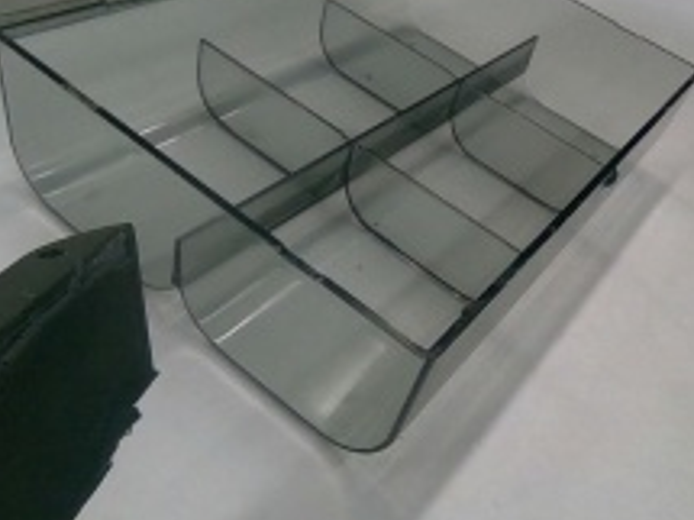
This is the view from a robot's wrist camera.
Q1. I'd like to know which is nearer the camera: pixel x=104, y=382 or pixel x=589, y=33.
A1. Pixel x=104, y=382

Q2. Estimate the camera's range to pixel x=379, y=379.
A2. 0.132 m

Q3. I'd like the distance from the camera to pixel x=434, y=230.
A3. 0.211 m

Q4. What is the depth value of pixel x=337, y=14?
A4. 0.249 m

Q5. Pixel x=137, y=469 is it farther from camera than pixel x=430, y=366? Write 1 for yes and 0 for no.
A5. 1

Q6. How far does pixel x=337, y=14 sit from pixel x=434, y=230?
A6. 0.093 m

